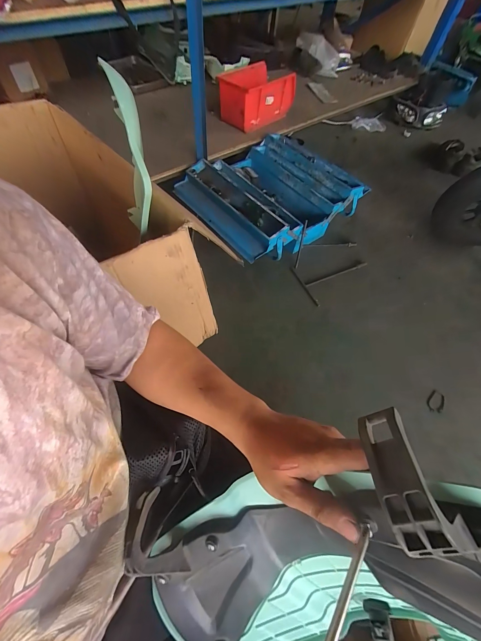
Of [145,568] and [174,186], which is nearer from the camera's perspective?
[145,568]

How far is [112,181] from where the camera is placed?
65.0 cm

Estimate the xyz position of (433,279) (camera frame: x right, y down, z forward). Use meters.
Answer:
(0.739, -0.157, 1.017)

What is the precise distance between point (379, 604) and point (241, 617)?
0.483ft

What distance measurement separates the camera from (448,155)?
4.489 ft

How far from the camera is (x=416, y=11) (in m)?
1.587

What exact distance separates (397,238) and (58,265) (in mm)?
1255

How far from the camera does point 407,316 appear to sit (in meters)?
0.932

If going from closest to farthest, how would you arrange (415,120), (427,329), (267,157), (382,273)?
(427,329), (382,273), (267,157), (415,120)

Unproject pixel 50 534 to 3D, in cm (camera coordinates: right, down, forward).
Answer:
(-14.9, 16.8, 20.9)

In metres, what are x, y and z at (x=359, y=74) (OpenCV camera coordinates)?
(0.753, -1.554, 1.678)

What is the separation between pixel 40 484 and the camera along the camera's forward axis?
0.172m

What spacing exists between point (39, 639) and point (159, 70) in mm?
1833

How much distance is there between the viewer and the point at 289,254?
1.048 metres

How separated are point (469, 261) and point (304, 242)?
0.663 meters

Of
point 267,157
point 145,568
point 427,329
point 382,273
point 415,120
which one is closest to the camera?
point 145,568

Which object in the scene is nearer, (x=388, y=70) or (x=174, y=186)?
(x=174, y=186)

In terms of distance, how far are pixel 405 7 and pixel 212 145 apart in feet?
5.189

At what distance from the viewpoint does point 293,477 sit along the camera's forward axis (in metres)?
0.219

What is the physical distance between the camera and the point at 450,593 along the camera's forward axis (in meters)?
0.178

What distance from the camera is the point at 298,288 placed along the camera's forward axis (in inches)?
37.48

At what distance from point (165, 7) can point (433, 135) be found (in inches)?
69.49

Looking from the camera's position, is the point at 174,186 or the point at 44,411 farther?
the point at 174,186
